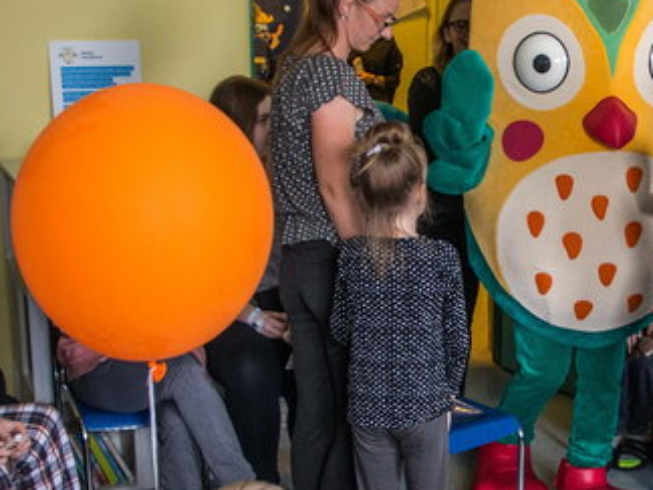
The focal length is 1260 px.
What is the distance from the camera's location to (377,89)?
5.50 metres

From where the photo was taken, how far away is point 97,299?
2057 mm

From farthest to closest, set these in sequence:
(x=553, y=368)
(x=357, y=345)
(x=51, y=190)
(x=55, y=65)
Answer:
(x=55, y=65) → (x=553, y=368) → (x=357, y=345) → (x=51, y=190)

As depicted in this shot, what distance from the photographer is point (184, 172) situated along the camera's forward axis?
80.3 inches

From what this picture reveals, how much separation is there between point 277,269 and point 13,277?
109 cm

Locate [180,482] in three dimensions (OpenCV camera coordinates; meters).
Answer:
(-0.35, 0.57, 3.11)

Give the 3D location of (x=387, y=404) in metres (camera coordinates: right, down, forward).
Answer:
(0.13, 0.34, 2.68)

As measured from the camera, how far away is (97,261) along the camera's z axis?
2020mm

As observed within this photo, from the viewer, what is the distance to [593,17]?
301cm

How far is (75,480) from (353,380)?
66 centimetres

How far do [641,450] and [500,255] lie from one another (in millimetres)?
959

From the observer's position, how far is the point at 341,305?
107 inches

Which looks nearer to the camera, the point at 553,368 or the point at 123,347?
the point at 123,347

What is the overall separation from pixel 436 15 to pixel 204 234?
4121mm

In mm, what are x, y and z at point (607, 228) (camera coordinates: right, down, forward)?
(689, -41, 3056)

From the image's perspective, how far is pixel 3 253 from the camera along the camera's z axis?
4131 millimetres

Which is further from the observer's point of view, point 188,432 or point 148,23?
point 148,23

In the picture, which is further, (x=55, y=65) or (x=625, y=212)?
(x=55, y=65)

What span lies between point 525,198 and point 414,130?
602 mm

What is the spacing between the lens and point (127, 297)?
205 centimetres

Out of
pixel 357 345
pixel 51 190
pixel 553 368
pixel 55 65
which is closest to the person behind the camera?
pixel 51 190

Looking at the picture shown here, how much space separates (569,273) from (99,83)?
5.69 ft

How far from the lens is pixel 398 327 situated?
263 centimetres
